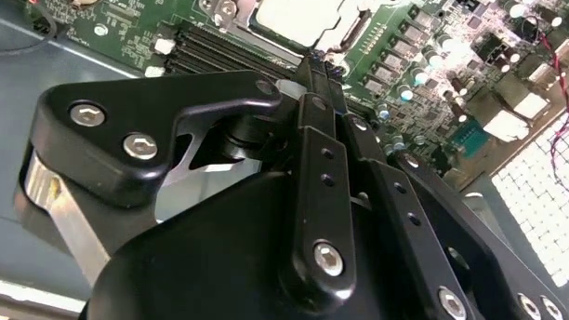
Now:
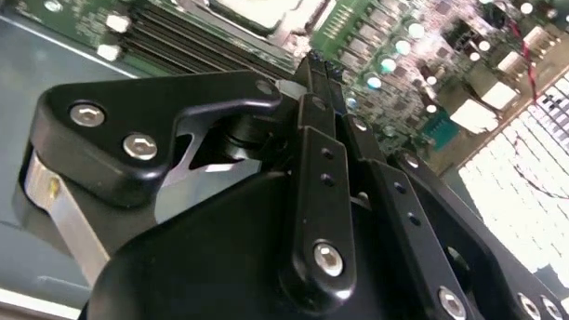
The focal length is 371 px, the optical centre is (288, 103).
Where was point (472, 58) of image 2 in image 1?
[503, 69]
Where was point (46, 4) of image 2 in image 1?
[95, 29]
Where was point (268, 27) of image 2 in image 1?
[306, 46]
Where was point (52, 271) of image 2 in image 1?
hidden
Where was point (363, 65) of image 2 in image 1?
[396, 78]
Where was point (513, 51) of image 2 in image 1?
[543, 62]
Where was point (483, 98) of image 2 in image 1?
[514, 107]
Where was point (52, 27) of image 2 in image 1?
[99, 50]
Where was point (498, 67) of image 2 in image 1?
[529, 78]
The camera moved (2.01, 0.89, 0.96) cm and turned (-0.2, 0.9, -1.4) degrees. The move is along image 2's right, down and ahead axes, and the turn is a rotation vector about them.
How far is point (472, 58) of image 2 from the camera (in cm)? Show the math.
In image 1: (503, 69)
Lens distortion: small
Without the rotation = (503, 69) rotated by (0.2, -0.9, 1.4) degrees = (496, 73)
Disparity in x = 496 - 472 = 24 px
Pixels from centre = 496 - 288 = 208 px
Depth = (focal length * move right - pixels from centre * move ahead) / disparity = (371 * 2.01 - 208 * 0.96) / 24 = (745.71 - 199.68) / 24 = 546.03 / 24 = 22.8 cm
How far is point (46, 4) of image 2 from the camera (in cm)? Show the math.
In image 1: (95, 29)
Lens distortion: small
Without the rotation = (95, 29) rotated by (0.2, -0.9, 1.4) degrees = (89, 22)
Disparity in x = 89 - 46 = 43 px
Pixels from centre = 89 - 288 = -199 px
Depth = (focal length * move right - pixels from centre * move ahead) / disparity = (371 * 2.01 - (-199) * 0.96) / 43 = (745.71 - (-191.04)) / 43 = 936.75 / 43 = 21.8 cm
